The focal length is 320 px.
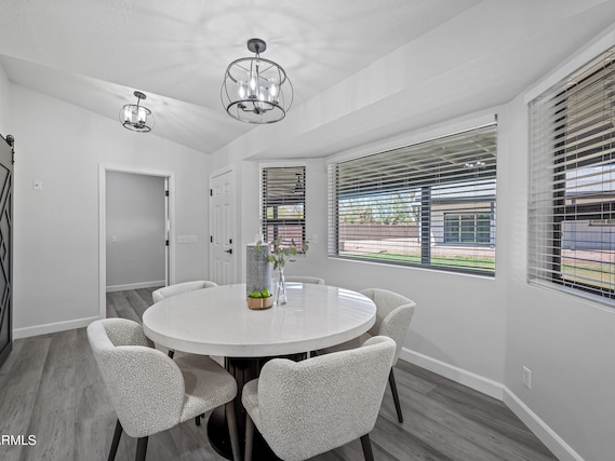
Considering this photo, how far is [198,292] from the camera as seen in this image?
2251mm

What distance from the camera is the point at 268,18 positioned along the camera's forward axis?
1817 millimetres

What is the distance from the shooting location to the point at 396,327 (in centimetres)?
179

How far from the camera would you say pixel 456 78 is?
6.01 ft

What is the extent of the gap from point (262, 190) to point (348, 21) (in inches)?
96.0

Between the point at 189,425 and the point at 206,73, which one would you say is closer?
the point at 189,425

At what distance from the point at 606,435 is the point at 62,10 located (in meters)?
3.46

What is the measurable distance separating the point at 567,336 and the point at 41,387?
346cm

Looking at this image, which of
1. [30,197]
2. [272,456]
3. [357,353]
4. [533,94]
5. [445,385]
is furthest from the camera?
[30,197]

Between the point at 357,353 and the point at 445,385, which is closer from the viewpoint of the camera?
the point at 357,353

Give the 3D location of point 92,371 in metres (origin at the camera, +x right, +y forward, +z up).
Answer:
(-1.78, 2.65, -1.17)

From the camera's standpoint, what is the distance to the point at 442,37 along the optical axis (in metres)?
1.77

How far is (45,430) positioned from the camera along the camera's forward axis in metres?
1.86

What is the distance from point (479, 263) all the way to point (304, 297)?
4.50 feet

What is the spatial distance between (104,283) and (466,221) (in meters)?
4.16

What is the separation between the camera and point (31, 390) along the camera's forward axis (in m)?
2.33

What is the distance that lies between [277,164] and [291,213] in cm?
62

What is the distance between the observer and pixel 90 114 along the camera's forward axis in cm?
393

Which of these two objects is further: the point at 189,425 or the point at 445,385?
the point at 445,385

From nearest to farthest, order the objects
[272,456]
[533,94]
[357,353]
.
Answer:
[357,353]
[272,456]
[533,94]

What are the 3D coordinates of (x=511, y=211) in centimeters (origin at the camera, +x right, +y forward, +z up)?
(138, 219, 13)

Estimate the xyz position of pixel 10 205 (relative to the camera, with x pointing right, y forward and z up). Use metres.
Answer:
(-2.91, 3.12, 0.24)

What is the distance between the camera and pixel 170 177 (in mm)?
4565
